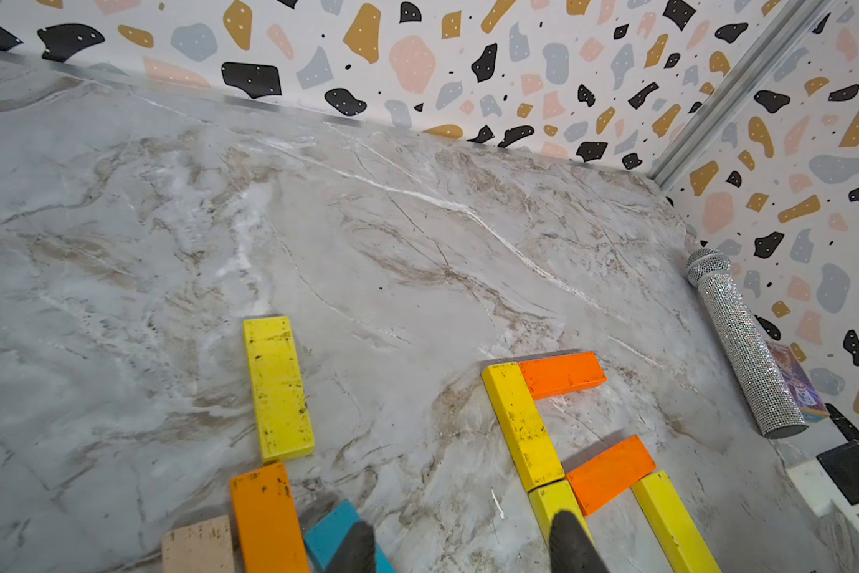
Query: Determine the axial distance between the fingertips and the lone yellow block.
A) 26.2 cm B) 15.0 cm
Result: B) 15.0 cm
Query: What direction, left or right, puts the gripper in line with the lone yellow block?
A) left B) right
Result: A) left
